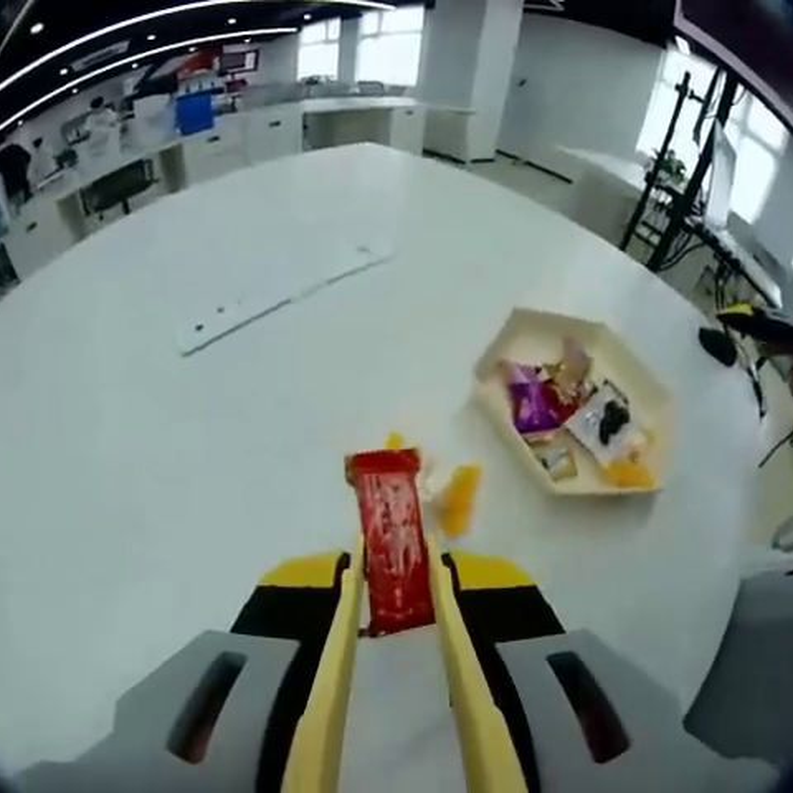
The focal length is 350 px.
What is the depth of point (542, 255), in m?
0.48
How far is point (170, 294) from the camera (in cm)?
36.0
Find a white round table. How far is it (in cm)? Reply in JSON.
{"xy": [152, 446], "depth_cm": 24.2}
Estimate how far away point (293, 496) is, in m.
0.23
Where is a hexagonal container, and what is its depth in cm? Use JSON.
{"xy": [645, 394], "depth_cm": 29.8}
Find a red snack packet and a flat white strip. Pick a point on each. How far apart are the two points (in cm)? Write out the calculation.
Red snack packet: at (395, 537), depth ~ 13.3 cm
Flat white strip: at (276, 296), depth ~ 36.1 cm
Offset in the image plane ~ 21.7 cm
Depth offset = 36.1 - 13.3 = 22.8 cm
Distance = sqrt(offset in the image plane**2 + depth offset**2) = sqrt(21.7**2 + 22.8**2) = 31.5 cm
